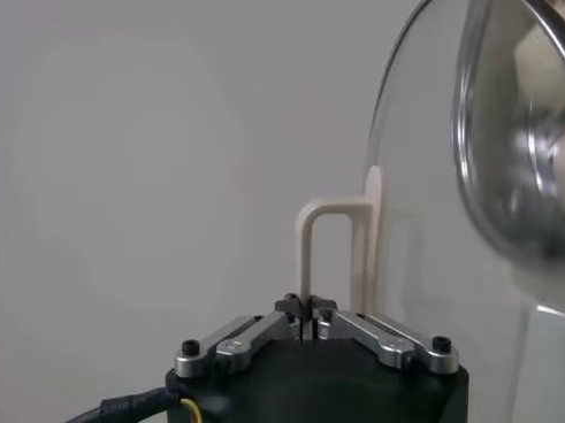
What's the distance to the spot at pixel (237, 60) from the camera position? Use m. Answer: 0.538 metres
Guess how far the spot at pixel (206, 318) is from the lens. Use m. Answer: 0.583 metres
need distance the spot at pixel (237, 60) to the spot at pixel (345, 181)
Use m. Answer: 0.231 metres
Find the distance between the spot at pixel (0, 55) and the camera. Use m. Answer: 0.560 metres
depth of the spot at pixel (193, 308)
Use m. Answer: 0.583 metres
